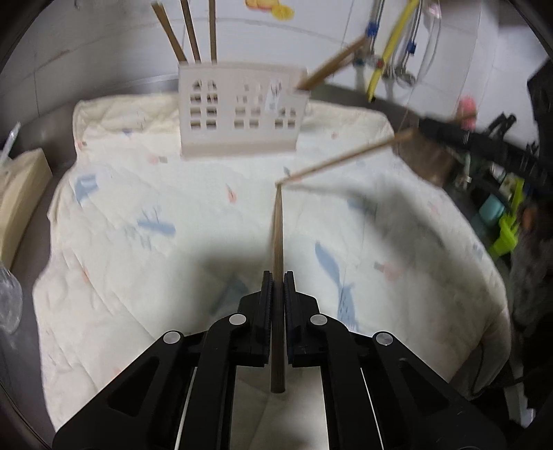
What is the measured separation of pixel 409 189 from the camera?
347 mm

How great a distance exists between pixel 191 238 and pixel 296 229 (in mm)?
109

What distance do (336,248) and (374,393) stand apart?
17.4cm

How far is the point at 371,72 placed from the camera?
0.410 metres

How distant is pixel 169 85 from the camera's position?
0.875 feet

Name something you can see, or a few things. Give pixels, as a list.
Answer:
- brown chopstick [277,242]

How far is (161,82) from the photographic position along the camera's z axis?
0.257 metres

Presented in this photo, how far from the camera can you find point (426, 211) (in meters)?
0.307

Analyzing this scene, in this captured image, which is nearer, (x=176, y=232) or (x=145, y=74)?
(x=176, y=232)

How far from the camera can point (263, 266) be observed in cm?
19.0

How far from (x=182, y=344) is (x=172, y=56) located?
0.413m

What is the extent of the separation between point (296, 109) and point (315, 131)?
14.8 centimetres

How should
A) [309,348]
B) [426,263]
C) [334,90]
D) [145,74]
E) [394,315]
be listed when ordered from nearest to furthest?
[309,348]
[394,315]
[426,263]
[145,74]
[334,90]

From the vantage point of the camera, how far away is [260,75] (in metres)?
0.226

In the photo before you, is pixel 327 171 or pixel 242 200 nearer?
pixel 242 200

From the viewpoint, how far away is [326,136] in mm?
428

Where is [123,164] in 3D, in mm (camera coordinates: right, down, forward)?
(-231, -89, 246)

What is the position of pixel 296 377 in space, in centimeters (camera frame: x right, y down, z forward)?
(1.3, 11.2, 12.6)
